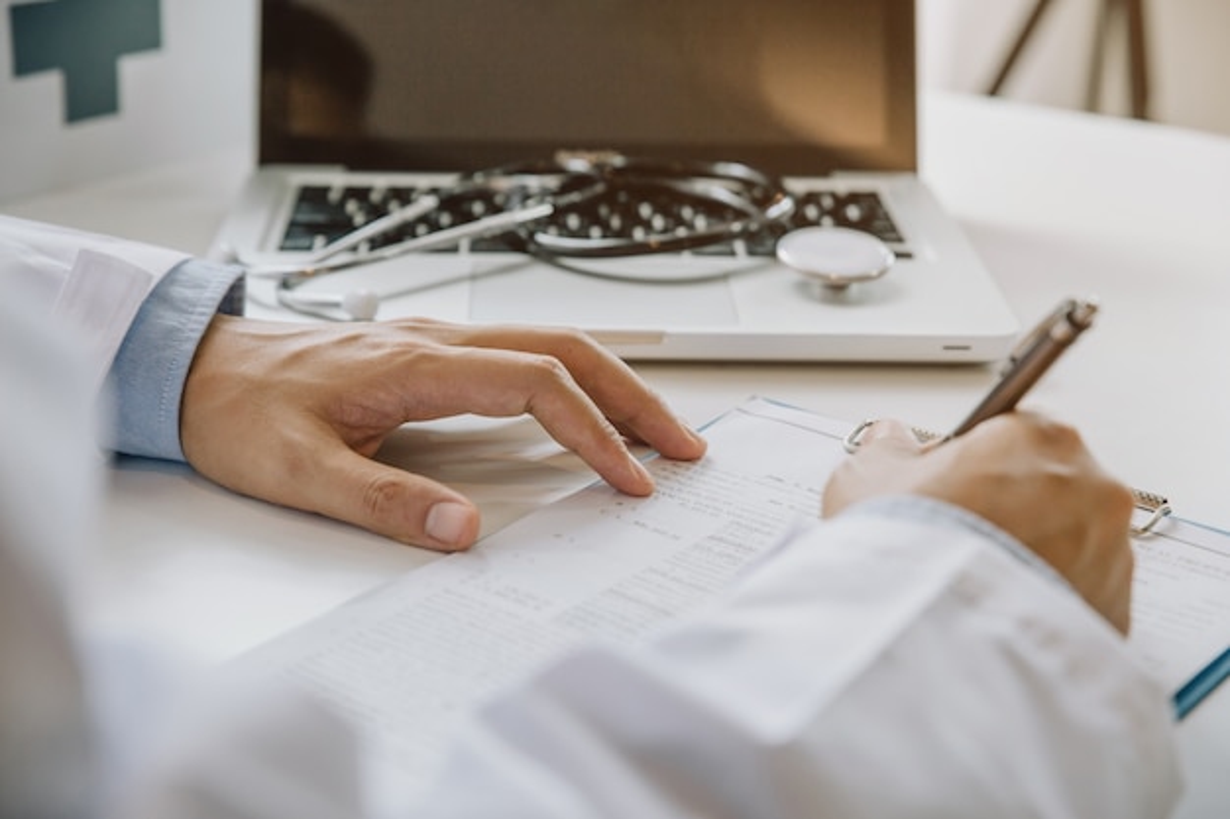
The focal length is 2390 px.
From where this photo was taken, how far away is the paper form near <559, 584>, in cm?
77.8
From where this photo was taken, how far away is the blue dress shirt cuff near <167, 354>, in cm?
86.9
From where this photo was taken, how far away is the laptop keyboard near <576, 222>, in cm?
106.7
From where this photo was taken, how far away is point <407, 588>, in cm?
77.5
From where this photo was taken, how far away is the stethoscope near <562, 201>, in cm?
108.2
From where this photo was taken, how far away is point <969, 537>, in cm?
68.1
